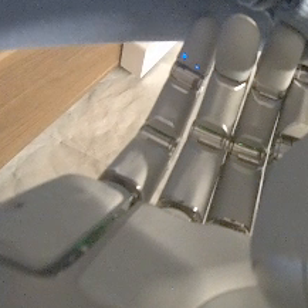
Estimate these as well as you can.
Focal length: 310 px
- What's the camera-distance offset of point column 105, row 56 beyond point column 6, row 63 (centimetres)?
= 17.6
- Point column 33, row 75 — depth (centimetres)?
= 44.3
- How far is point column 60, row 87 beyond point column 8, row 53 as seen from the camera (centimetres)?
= 12.3
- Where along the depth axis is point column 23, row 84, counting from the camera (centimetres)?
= 43.9
